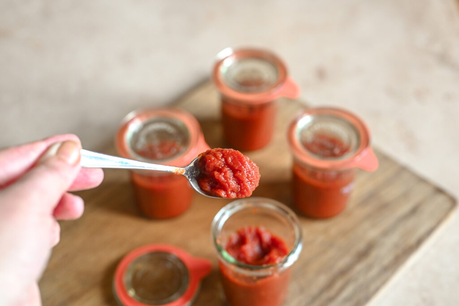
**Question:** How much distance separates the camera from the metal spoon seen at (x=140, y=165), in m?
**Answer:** Approximately 0.538 m.

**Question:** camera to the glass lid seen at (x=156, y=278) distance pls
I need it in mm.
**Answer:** Approximately 638 mm.

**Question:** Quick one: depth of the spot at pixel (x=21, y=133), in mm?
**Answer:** Approximately 735 mm.

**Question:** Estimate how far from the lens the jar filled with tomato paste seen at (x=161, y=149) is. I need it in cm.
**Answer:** Approximately 66.4 cm.

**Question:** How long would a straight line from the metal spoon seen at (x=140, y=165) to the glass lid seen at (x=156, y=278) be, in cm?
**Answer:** Approximately 13.3 cm.

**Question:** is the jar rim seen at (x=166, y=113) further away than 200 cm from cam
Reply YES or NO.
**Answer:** NO.

